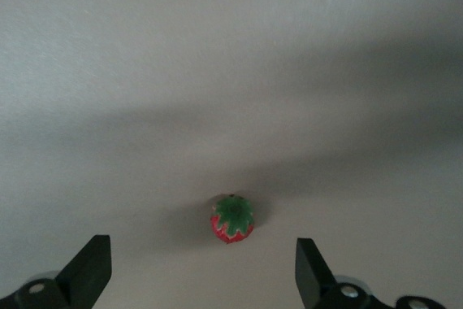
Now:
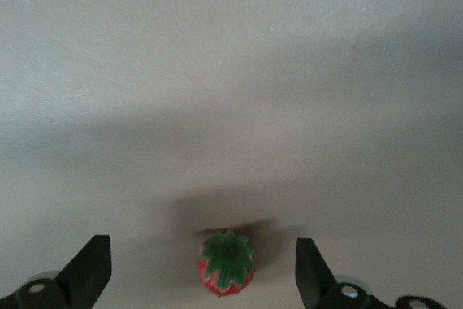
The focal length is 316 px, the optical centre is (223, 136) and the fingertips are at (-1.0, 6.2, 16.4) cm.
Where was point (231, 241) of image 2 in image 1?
[237, 202]
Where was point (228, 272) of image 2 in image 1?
[235, 224]
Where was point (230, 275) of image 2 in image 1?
[236, 226]
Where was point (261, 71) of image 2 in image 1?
[264, 75]
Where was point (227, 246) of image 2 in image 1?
[235, 206]
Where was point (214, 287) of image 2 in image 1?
[225, 234]
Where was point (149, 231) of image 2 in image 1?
[159, 200]
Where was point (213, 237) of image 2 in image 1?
[223, 199]
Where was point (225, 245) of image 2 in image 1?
[233, 205]
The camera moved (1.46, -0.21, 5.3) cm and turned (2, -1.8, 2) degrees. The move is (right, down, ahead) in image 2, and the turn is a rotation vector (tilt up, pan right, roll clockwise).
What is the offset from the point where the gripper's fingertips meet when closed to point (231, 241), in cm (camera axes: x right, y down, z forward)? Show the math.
Same point in image 1: (237, 202)
Lens distortion: small
With the camera's turn undone = (237, 202) rotated by (-2, 1.8, -2) degrees = (250, 213)
Disparity in y = 213 - 241 = -28 px
Pixels from centre = 213 - 136 = 77 px
Depth = (focal length * move down - pixels from centre * move ahead) / disparity = (316 * (-0.21) - 77 * 5.3) / (-28) = (-66.36 - 408.1) / (-28) = -474.46 / (-28) = 16.9 cm
Right of the camera = (x - centre x) * depth / focal length = (231 - 223) * 16.9 / 316 = 0.4 cm
Down from the camera = (y - centre y) * depth / focal length = (241 - 136) * 16.9 / 316 = 5.6 cm
Offset = (right, down, depth) - fingertips = (0.4, 5.6, 16.9) - (-1.0, 6.2, 16.4) = (1.4, -0.6, 0.5) cm
Would closing now pinch that exact spot? maybe
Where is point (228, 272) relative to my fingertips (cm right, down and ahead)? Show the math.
Same point in image 1: (235, 224)
Lens distortion: small
With the camera's turn undone = (235, 224) rotated by (-2, 1.8, -2) degrees = (248, 236)
Disparity in y = 236 - 272 = -36 px
Pixels from centre = 236 - 136 = 100 px
Depth = (focal length * move down - pixels from centre * move ahead) / disparity = (316 * (-0.21) - 100 * 5.3) / (-36) = (-66.36 - 530) / (-36) = -596.36 / (-36) = 16.6 cm
Right of the camera = (x - centre x) * depth / focal length = (228 - 223) * 16.6 / 316 = 0.3 cm
Down from the camera = (y - centre y) * depth / focal length = (272 - 136) * 16.6 / 316 = 7.1 cm
Offset = (right, down, depth) - fingertips = (0.3, 7.1, 16.6) - (-1.0, 6.2, 16.4) = (1.3, 0.9, 0.2) cm
Would closing now pinch that exact spot? yes
